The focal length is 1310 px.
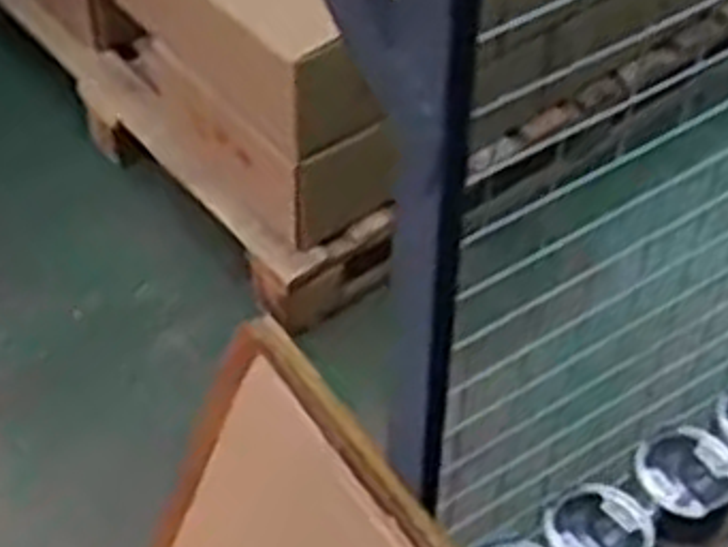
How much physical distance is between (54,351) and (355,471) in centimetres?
110.0

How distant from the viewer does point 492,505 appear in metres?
1.227

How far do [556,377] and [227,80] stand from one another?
79.6 centimetres

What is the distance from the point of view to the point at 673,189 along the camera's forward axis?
111.5 cm

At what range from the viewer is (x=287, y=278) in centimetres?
188.1

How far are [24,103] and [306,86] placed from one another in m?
0.704

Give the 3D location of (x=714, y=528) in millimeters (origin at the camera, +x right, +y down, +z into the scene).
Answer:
(338, 247, 1276)

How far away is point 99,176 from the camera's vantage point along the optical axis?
7.042 ft

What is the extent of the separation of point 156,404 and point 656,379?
0.918 m

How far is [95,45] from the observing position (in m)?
2.126

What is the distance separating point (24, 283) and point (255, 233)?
46.6cm

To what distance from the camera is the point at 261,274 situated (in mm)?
1894

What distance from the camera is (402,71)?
2.433ft

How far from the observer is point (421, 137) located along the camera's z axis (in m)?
0.775

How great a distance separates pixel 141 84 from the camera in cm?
205.2

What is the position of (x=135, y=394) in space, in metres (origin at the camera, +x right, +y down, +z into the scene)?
(-0.351, 0.185, 1.987)

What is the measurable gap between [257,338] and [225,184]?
0.797 m

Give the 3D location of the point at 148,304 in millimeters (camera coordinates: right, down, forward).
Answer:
(-344, 49, 2070)
